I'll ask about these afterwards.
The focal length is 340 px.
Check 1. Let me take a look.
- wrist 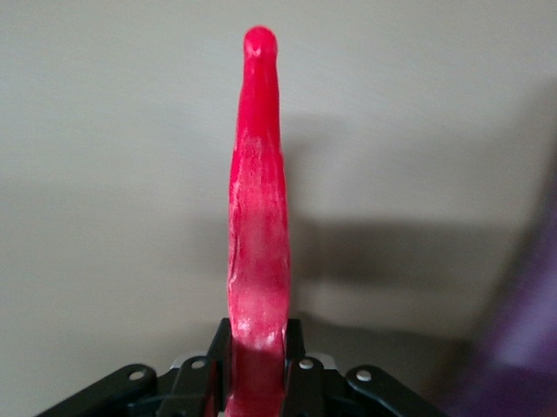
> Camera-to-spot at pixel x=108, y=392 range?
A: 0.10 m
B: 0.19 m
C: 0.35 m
A
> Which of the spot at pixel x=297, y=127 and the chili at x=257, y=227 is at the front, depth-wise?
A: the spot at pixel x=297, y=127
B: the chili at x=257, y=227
B
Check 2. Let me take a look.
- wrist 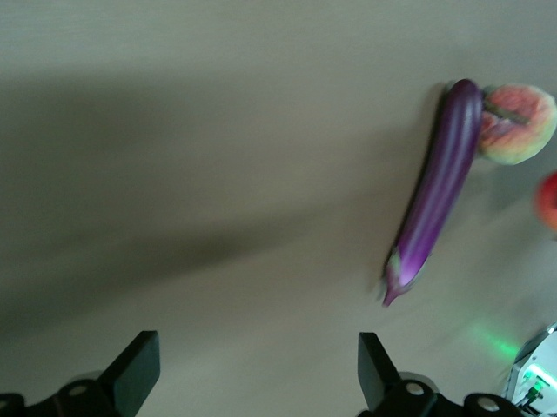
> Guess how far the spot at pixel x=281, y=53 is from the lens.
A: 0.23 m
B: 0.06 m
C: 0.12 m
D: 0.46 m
A
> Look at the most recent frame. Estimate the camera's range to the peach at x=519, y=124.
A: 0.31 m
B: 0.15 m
A
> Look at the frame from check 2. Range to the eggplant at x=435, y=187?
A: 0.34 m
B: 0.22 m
A
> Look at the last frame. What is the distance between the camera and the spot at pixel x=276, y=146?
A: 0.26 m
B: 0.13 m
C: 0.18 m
A
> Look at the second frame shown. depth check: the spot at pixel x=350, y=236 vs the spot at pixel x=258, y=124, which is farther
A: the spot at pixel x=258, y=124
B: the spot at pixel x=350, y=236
B
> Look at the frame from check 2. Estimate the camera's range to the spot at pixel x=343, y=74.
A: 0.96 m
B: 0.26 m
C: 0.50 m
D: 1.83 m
B
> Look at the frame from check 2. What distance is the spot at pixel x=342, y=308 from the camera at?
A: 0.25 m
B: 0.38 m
B
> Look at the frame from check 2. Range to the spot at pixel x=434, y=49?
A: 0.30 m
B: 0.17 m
A
